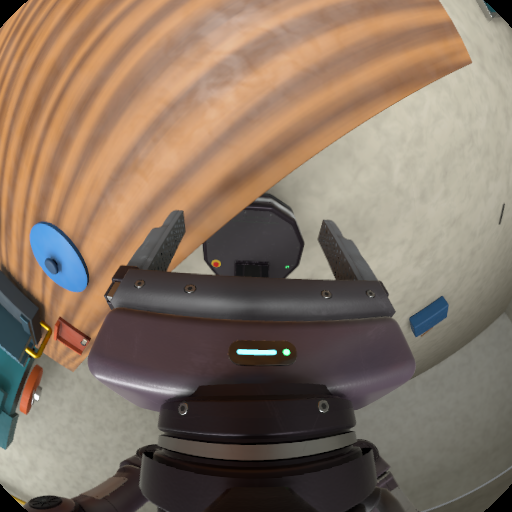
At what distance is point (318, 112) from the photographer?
0.164 m

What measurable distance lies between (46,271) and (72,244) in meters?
0.149

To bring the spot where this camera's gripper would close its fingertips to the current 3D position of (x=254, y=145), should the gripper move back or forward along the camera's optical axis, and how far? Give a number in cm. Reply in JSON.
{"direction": "forward", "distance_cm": 2.5}

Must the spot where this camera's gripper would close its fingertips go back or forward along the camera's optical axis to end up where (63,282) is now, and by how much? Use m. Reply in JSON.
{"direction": "forward", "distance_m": 0.127}

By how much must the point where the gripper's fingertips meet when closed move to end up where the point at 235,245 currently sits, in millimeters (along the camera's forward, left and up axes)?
(835, 97, 26)

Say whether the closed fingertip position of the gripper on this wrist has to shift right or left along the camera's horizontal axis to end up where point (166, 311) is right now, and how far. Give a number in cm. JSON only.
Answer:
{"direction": "left", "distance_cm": 2.8}

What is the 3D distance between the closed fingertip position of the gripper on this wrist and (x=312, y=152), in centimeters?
10.7

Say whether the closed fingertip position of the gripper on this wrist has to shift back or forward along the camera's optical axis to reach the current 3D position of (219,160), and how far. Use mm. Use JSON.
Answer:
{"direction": "forward", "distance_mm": 33}

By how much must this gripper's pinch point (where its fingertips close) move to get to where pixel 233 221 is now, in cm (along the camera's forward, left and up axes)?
(75.4, 9.9, 13.0)

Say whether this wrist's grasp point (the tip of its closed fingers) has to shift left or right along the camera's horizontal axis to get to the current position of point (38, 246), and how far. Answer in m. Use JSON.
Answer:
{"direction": "left", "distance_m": 0.408}

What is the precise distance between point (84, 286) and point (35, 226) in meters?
0.151

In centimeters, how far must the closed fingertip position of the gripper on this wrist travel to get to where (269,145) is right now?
9.1

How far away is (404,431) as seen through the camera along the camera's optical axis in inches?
139.67

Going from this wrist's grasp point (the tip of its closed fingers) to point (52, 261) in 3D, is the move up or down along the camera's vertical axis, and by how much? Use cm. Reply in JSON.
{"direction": "down", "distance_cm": 3.5}

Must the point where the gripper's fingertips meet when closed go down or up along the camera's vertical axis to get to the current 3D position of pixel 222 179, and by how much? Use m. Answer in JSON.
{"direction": "up", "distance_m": 0.057}

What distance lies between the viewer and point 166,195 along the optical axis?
8.49 inches

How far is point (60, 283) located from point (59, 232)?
5.76 inches

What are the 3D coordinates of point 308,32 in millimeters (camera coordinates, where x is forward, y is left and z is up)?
(109, -50, 215)

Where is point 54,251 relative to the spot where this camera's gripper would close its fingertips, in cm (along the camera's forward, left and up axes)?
(8.0, 35.4, -1.7)

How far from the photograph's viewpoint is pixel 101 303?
1.110 feet
